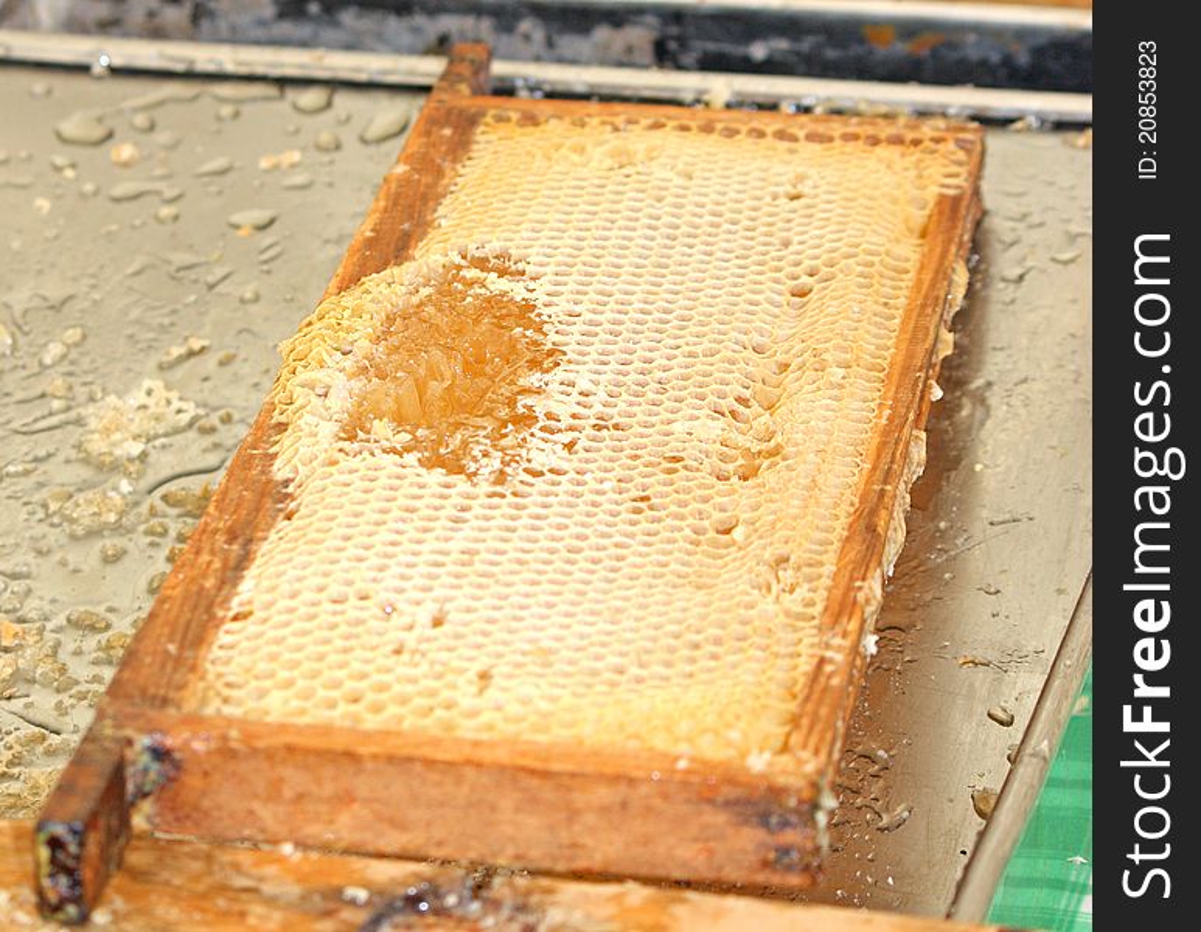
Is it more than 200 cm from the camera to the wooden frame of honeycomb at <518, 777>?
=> No.
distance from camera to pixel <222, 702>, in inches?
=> ~35.3 in.
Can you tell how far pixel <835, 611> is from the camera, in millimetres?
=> ~925 mm.
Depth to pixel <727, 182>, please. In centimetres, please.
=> ~115.1 cm.
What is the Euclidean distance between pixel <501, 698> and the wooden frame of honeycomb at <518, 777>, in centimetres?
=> ~3.7 cm.
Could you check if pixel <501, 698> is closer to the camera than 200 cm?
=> Yes.
